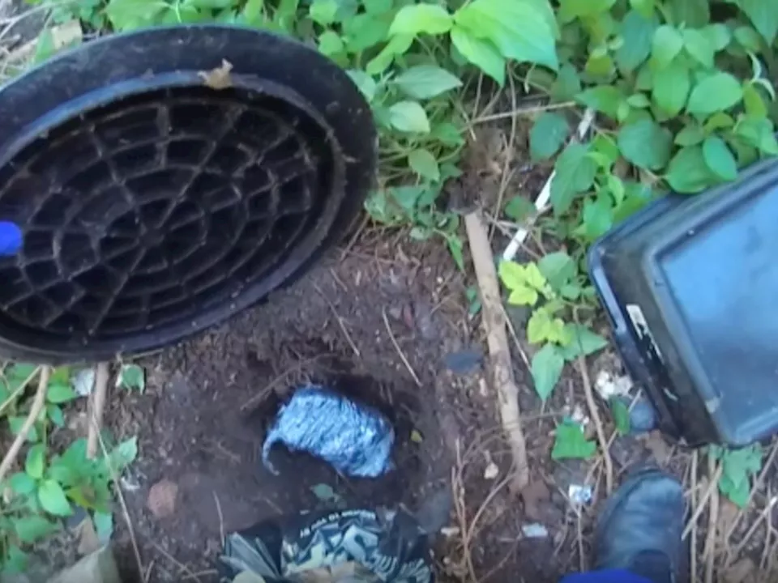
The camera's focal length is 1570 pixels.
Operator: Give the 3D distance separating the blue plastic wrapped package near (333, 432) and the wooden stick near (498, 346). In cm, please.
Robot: 22.1
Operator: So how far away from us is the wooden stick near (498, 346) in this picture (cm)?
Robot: 184.3
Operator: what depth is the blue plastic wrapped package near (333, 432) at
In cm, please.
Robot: 187.3
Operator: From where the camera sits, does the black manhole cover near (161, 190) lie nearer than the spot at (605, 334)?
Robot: yes
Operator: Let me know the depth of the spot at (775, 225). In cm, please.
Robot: 169.5
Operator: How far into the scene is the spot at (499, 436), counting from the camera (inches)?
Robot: 73.0
